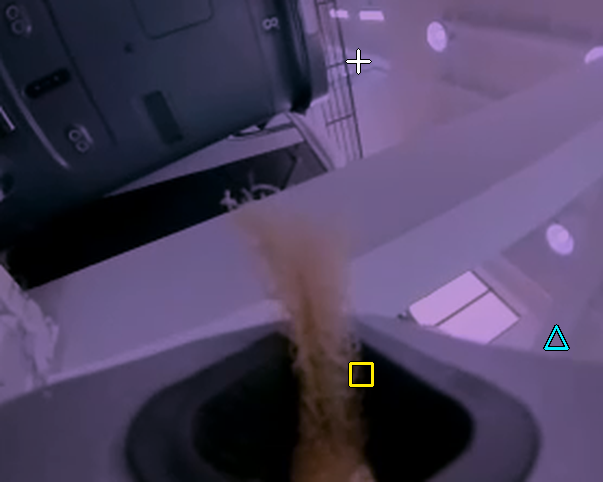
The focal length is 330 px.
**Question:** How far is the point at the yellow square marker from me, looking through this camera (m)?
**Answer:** I'd estimate 0.10 m.

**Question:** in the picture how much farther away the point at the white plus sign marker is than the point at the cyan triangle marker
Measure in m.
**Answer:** The point at the white plus sign marker is 3.10 m farther back.

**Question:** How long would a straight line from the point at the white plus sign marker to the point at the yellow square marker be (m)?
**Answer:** Around 6.33 m, point to point.

